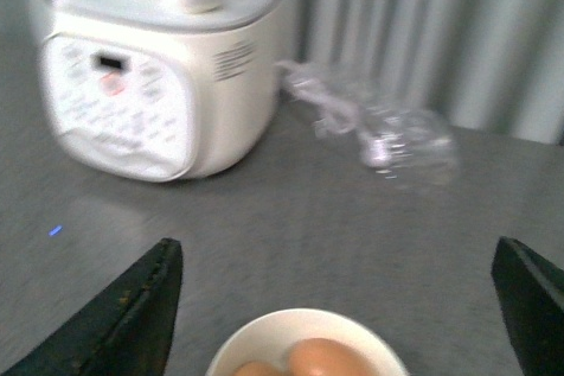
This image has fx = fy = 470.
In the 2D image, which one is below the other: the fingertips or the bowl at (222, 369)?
the bowl at (222, 369)
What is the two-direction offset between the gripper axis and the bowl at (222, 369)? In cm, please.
left: 4.8 centimeters; down: 17.7 centimeters
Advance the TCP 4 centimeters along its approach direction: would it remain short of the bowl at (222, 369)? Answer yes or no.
yes
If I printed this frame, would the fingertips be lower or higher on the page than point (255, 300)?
higher
